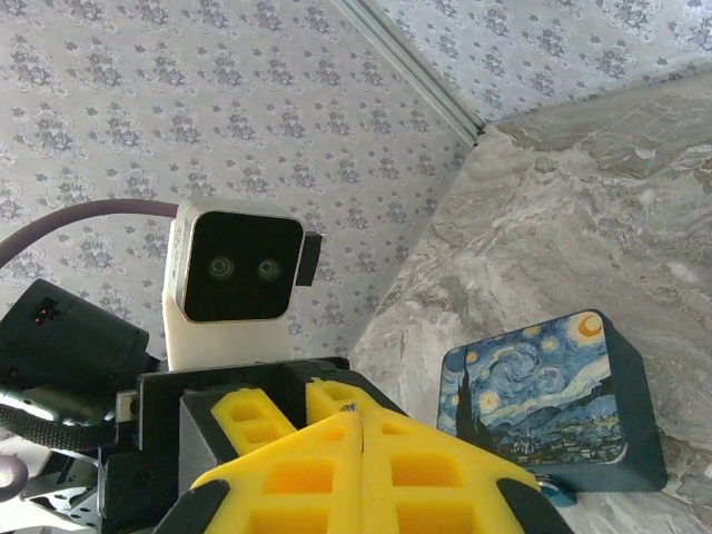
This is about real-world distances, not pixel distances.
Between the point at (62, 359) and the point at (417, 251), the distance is 25.2 in.
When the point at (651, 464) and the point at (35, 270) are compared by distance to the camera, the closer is the point at (651, 464).
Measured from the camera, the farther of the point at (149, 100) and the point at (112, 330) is the point at (149, 100).
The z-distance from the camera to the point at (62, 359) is 7.5 in.
